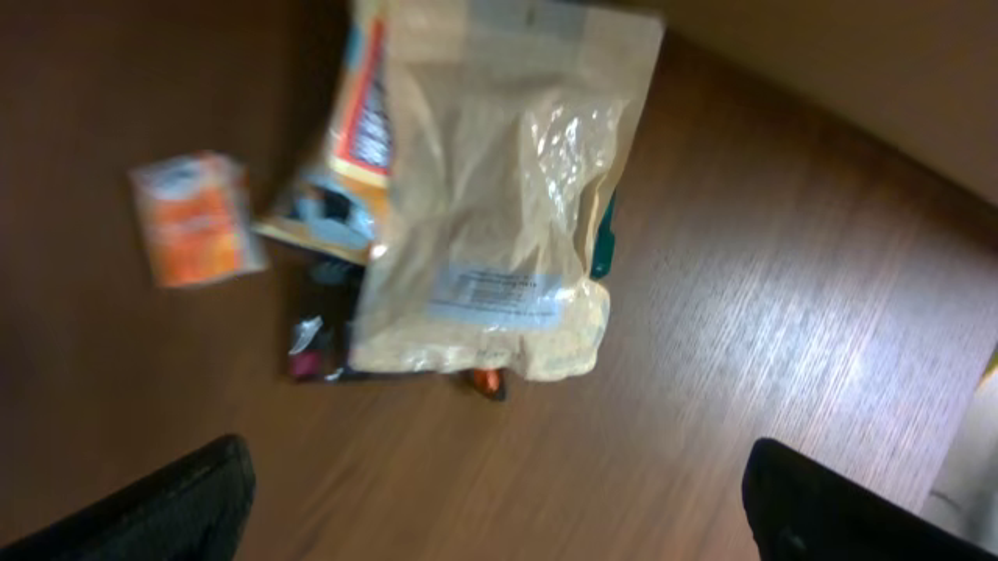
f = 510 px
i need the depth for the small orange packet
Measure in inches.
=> 13.8 inches
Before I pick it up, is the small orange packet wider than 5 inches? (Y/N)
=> N
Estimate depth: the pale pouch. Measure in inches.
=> 12.4 inches
